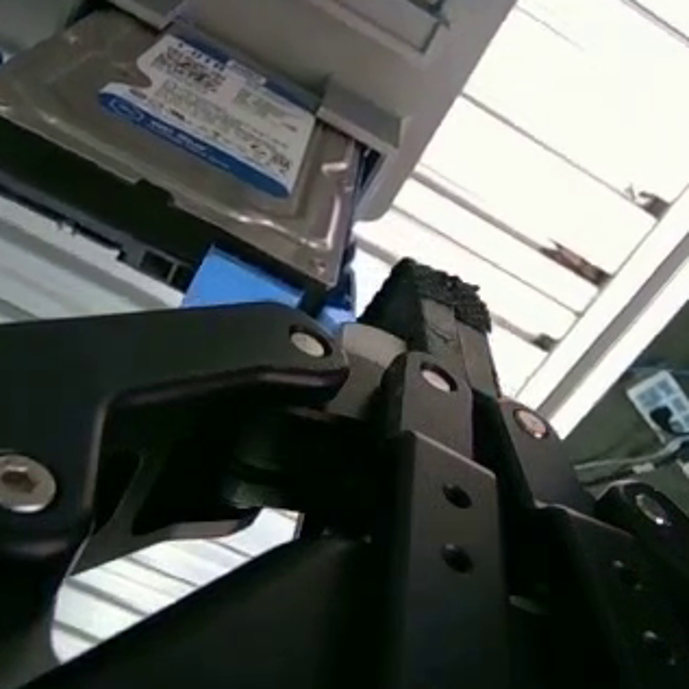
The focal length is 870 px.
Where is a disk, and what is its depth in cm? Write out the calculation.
Position in the image: (170, 118)
Edge pixels: (2, 65), (343, 238)
Span in pixels = √((343 − 2)² + (238 − 65)²) = 382 px
True span ≈ 9.9 cm
Depth = focal length × true span / span in pixels = 870 × 9.9 / 382 = 22.5 cm
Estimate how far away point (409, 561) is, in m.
0.08
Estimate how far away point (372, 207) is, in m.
0.37
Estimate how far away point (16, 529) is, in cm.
6.8
